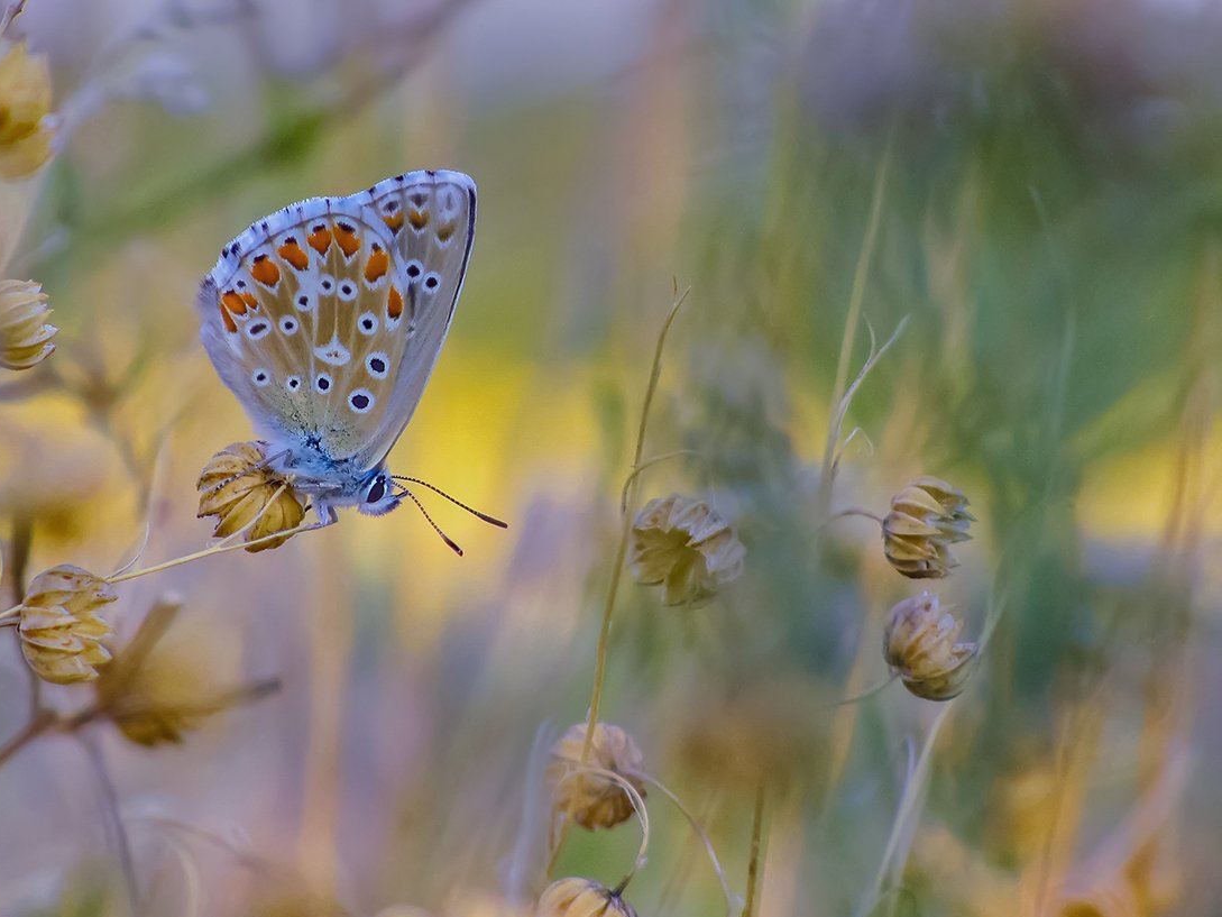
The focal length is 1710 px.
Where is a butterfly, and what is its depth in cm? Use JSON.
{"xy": [340, 329], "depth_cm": 9.8}
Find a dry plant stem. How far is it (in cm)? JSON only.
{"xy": [625, 523], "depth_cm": 8.7}
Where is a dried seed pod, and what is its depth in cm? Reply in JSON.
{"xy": [1, 103], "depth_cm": 8.0}
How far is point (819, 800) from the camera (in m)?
0.098
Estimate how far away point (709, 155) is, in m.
0.107
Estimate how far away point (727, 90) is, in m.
0.107
